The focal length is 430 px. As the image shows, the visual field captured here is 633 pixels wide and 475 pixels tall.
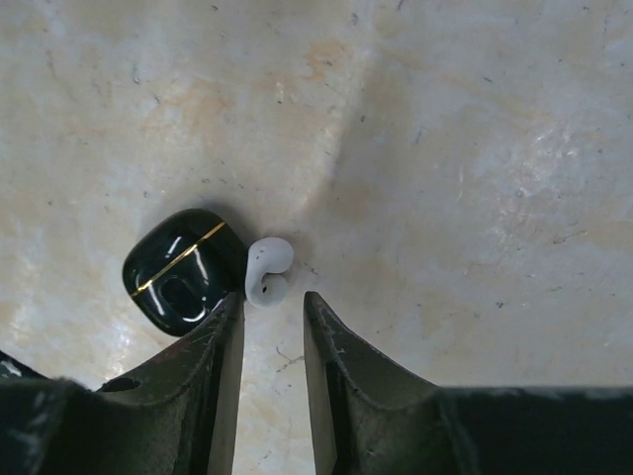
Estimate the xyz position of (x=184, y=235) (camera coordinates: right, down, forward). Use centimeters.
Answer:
(-4.9, -0.1, 15.4)

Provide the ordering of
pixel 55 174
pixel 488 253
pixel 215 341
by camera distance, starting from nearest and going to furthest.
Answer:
1. pixel 215 341
2. pixel 488 253
3. pixel 55 174

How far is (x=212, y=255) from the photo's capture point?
0.507 feet

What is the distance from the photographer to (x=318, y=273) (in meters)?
0.169

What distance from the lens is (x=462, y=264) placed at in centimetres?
15.5

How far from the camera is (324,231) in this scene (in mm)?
162

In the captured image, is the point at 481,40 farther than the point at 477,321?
No

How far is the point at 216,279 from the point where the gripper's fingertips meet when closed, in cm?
2.5

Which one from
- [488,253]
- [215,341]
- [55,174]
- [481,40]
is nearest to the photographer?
[215,341]

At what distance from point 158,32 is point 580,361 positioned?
191mm

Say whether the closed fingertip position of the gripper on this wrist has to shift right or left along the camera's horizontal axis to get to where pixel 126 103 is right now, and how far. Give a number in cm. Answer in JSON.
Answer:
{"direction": "left", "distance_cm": 5.9}

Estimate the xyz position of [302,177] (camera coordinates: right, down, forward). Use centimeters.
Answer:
(-0.6, -2.2, 15.7)

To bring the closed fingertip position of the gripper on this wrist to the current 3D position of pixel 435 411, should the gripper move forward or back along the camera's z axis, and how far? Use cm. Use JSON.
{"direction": "back", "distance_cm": 11.2}

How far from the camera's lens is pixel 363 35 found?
13.6 centimetres

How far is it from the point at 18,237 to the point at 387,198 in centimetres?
17.7

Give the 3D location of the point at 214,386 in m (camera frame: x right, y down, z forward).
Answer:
(-0.019, 0.028, 0.079)

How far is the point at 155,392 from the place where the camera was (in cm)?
6.5

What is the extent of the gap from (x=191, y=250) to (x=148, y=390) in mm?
92

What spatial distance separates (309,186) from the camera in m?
0.157

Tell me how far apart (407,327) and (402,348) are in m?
0.010

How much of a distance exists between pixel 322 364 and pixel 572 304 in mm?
106

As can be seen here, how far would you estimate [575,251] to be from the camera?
145mm

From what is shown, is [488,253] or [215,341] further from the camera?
[488,253]

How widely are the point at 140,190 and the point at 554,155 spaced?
0.496 feet

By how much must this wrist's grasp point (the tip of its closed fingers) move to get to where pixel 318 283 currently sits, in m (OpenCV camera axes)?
(0.016, -0.003, 0.022)

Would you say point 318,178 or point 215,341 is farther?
point 318,178

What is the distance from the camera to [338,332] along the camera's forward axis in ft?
0.341
